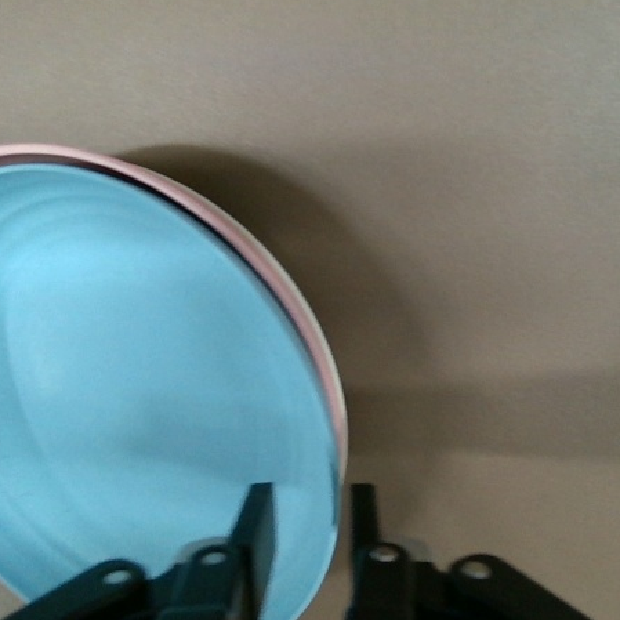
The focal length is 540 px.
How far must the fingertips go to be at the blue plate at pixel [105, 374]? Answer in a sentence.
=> From the fingertips, the distance to the blue plate at pixel [105, 374] comes to 12.1cm.
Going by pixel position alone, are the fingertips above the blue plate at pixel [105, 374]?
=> No.
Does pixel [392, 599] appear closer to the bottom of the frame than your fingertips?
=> Yes.
